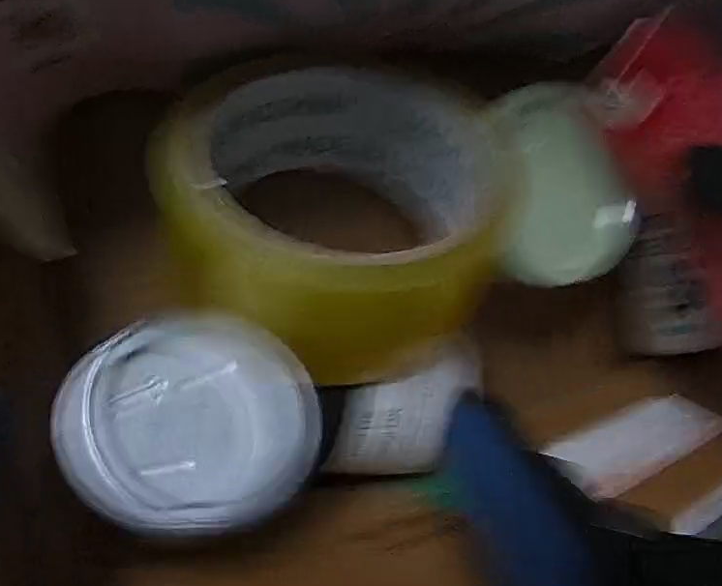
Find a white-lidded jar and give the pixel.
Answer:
[187, 437]

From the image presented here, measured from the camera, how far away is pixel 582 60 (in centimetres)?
23.6

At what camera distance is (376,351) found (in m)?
0.152

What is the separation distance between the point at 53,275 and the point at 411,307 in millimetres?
109

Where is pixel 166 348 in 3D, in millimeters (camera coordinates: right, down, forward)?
(-44, 13, 132)

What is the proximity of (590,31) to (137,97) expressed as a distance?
0.175 metres

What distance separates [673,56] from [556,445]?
0.438ft

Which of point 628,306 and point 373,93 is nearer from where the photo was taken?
point 373,93

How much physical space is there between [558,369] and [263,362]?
0.488 feet

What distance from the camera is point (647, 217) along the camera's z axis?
0.665ft

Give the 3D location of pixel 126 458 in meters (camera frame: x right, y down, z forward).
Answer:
(-0.054, 0.041, 0.131)

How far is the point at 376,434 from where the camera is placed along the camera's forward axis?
0.162 m

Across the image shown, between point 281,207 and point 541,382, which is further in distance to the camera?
point 541,382

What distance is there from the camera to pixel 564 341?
0.240m

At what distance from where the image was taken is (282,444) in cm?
13.5

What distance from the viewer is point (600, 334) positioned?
0.807 ft

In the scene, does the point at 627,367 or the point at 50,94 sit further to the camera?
the point at 627,367

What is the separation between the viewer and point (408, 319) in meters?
0.147
